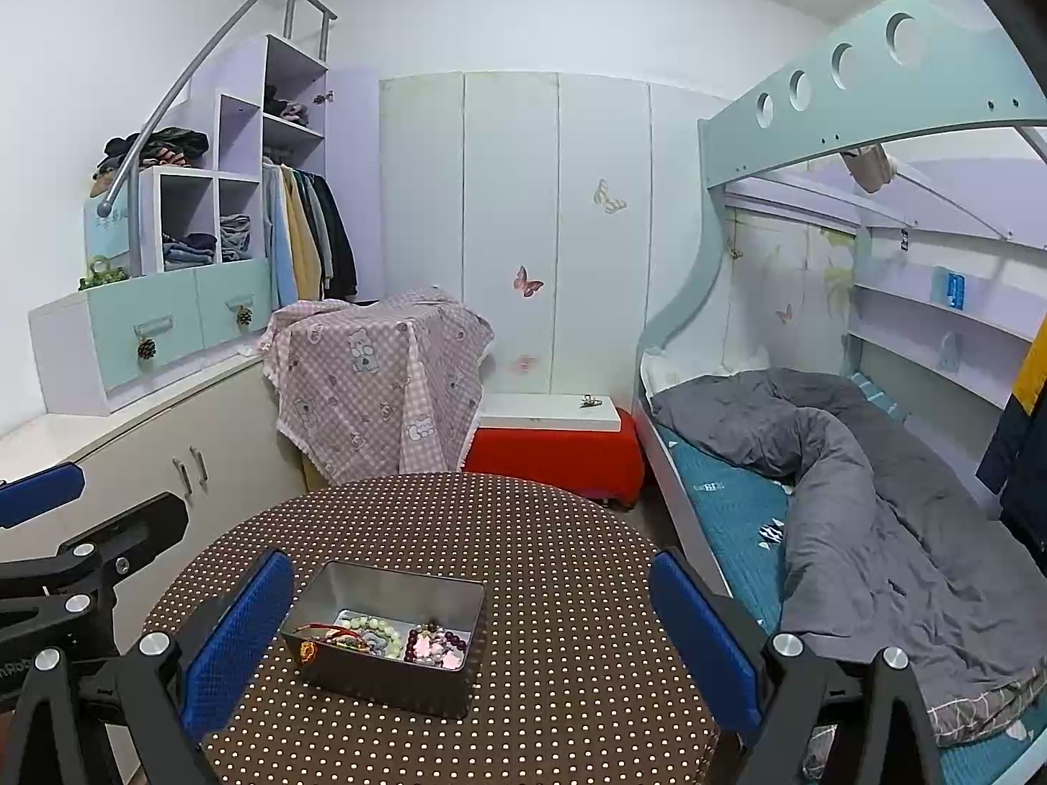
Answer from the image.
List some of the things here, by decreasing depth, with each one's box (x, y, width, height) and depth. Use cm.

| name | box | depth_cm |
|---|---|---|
| white board | [463, 73, 95, 320] | 173.4 |
| white pillow | [641, 347, 129, 51] | 169.1 |
| hanging clothes | [312, 175, 45, 124] | 167.4 |
| white board | [551, 74, 100, 334] | 166.9 |
| red storage stool | [464, 395, 181, 113] | 164.3 |
| white board | [380, 73, 84, 225] | 155.5 |
| hanging clothes | [280, 166, 42, 134] | 142.1 |
| hanging clothes | [263, 163, 36, 145] | 130.5 |
| pink plaid cloth | [259, 288, 235, 197] | 124.7 |
| gray metal box | [280, 561, 209, 157] | 35.7 |

